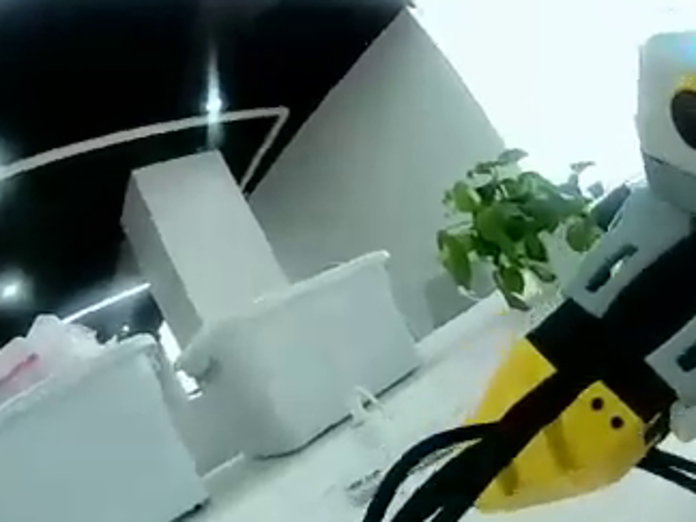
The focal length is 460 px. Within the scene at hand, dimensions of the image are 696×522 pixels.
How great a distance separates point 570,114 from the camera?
2234mm

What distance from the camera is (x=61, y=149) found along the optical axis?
2.376 meters

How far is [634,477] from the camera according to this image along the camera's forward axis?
7.01 inches

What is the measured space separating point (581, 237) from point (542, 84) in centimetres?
188.5

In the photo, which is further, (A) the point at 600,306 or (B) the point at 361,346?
(B) the point at 361,346

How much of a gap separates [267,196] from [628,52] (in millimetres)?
3445

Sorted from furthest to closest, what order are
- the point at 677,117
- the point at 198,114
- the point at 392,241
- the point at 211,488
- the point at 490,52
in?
the point at 392,241 → the point at 198,114 → the point at 490,52 → the point at 211,488 → the point at 677,117

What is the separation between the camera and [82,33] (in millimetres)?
1933

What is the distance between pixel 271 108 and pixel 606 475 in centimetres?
372.3

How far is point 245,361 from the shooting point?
66.9 cm

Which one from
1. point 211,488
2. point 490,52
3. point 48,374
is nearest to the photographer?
point 48,374

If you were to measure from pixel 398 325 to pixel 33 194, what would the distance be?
322.3 centimetres

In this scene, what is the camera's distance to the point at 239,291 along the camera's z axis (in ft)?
9.670

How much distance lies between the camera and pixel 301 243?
13.891 feet

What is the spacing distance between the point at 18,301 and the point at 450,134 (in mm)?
4187

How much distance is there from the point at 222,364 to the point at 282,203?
3.706m

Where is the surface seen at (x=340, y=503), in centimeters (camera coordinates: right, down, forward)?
(-0.7, 21.4, 36.1)

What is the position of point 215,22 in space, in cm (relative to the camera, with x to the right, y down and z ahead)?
(-77.9, -150.1, 242.6)

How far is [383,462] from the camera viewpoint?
371 millimetres

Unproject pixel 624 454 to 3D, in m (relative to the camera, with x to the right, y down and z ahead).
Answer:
(0.078, 0.049, 0.100)

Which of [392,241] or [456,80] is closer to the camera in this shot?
[456,80]

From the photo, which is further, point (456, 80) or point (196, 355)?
point (456, 80)

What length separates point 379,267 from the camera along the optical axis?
86.3cm
